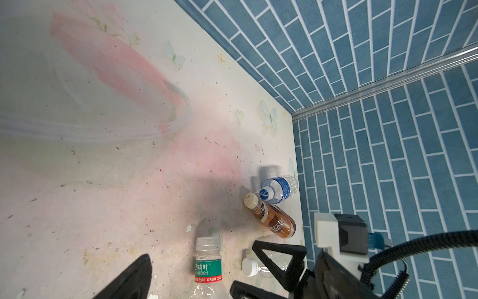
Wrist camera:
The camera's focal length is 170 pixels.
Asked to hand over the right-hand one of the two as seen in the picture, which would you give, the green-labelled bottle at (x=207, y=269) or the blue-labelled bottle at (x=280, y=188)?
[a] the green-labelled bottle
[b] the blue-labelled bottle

b

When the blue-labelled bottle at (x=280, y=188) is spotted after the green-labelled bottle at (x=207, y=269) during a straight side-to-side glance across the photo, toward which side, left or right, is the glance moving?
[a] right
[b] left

a

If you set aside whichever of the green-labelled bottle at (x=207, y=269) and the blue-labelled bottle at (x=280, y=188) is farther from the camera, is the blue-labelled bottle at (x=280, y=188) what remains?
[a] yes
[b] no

b

